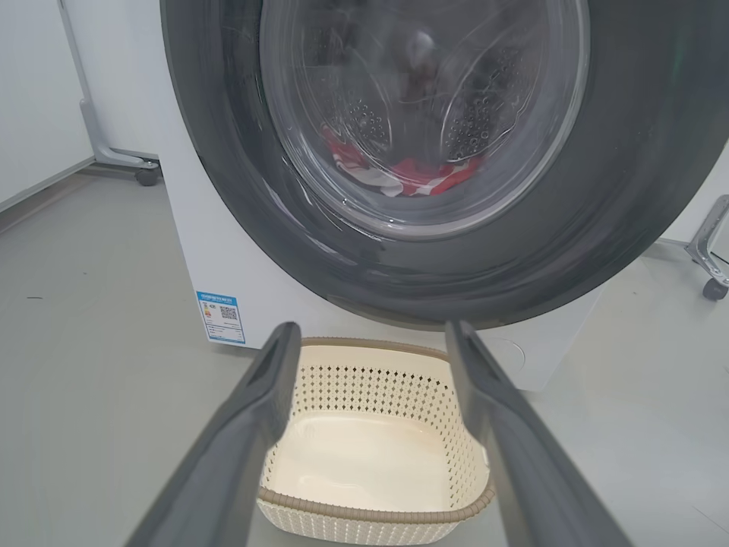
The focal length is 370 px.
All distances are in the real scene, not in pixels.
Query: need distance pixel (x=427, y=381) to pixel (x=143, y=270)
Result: 62.6cm
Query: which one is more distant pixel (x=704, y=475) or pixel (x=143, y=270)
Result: pixel (x=143, y=270)
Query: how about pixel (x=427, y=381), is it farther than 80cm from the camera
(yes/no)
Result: no
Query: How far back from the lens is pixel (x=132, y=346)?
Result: 61.2cm
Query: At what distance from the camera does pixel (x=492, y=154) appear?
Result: 39.8cm
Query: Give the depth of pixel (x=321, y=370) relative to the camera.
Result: 49.2cm
